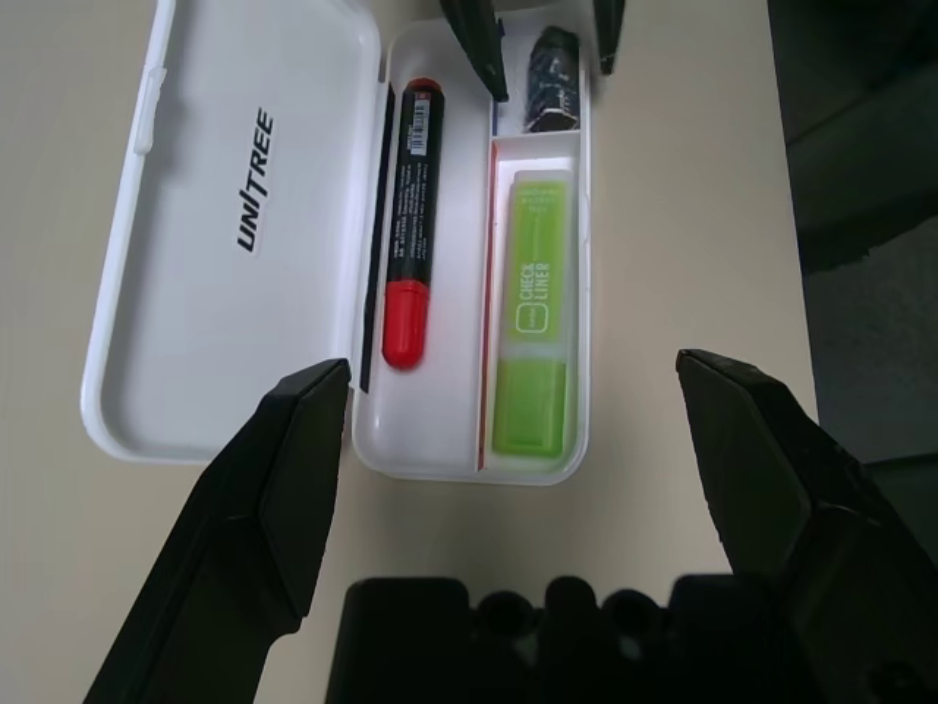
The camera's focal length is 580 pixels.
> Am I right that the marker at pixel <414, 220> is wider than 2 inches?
no
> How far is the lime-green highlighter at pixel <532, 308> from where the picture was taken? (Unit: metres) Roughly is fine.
0.22 metres
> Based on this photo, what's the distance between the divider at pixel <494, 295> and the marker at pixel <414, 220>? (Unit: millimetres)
44 millimetres
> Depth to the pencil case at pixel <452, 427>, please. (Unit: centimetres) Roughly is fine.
22 centimetres
